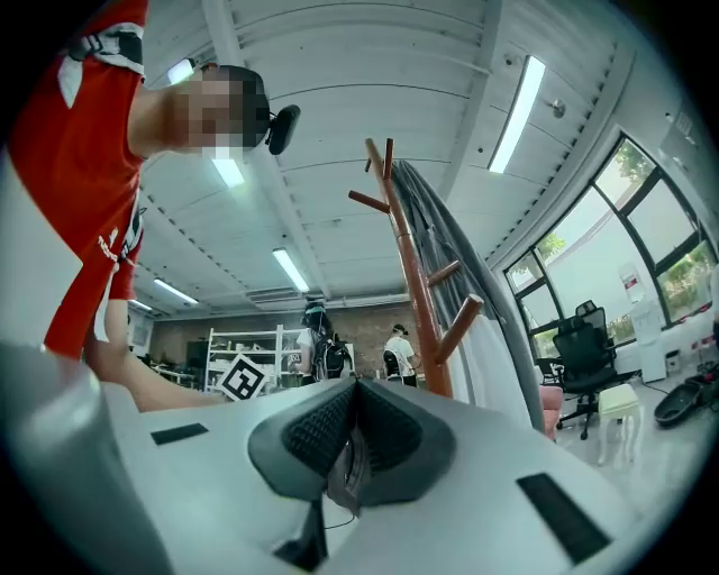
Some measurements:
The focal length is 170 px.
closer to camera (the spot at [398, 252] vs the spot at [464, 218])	the spot at [464, 218]
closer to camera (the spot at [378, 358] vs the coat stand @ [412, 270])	the coat stand @ [412, 270]
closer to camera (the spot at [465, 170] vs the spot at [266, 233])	the spot at [465, 170]
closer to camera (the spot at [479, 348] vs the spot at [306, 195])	the spot at [479, 348]
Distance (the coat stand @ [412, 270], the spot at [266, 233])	2.43 metres
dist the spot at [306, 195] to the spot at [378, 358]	3.19 metres
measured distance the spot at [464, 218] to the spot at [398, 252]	1.16 metres
